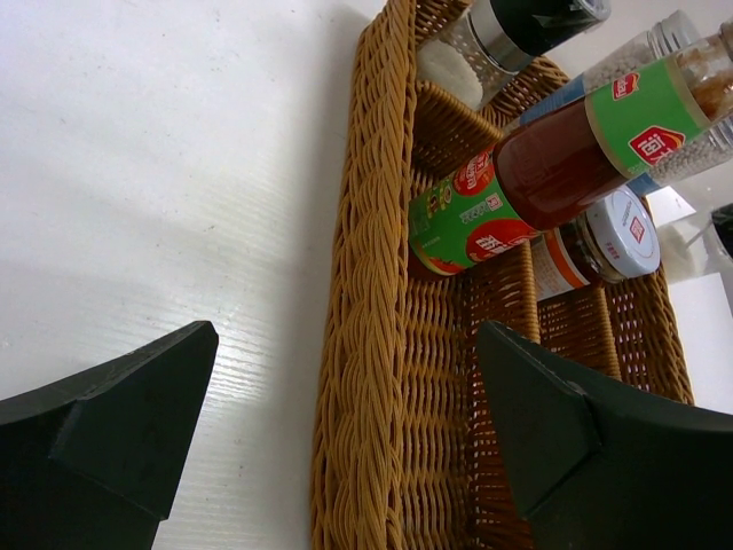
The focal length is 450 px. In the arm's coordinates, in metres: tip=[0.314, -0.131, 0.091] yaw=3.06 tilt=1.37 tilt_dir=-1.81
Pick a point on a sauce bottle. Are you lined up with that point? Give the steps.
Sauce bottle: pixel (564, 160)
Spot straight below the gripper: (247, 375)
Error right in the picture ≈ 0.082 m
Error up in the picture ≈ 0.079 m
Picture right, in the arm's axes = (cos(yaw), sin(yaw)) = (cos(3.06), sin(3.06)) = (-0.997, 0.082)
Picture up, in the arm's axes = (-sin(yaw), cos(yaw)) = (-0.082, -0.997)
Move = error right × picture right + error up × picture up = 0.082 × (-0.997, 0.082) + 0.079 × (-0.082, -0.997) = (-0.088, -0.072) m
New position = tip + move = (0.314, -0.131) + (-0.088, -0.072) = (0.226, -0.203) m
Distance to move = √((-0.088)² + (-0.072)²) = 0.114 m
Lined up (within 0.02 m)? 0.114 ≥ 0.02, so no
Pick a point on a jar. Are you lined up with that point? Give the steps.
Jar: pixel (609, 245)
Spot straight below the gripper: (247, 375)
Error right in the picture ≈ 0.163 m
Error up in the picture ≈ 0.075 m
Picture right, in the arm's axes = (cos(yaw), sin(yaw)) = (cos(3.06), sin(3.06)) = (-0.997, 0.082)
Picture up, in the arm's axes = (-sin(yaw), cos(yaw)) = (-0.082, -0.997)
Move = error right × picture right + error up × picture up = 0.163 × (-0.997, 0.082) + 0.075 × (-0.082, -0.997) = (-0.169, -0.061) m
New position = tip + move = (0.314, -0.131) + (-0.169, -0.061) = (0.145, -0.192) m
Distance to move = √((-0.169)² + (-0.061)²) = 0.180 m
Lined up (within 0.02 m)? 0.180 ≥ 0.02, so no
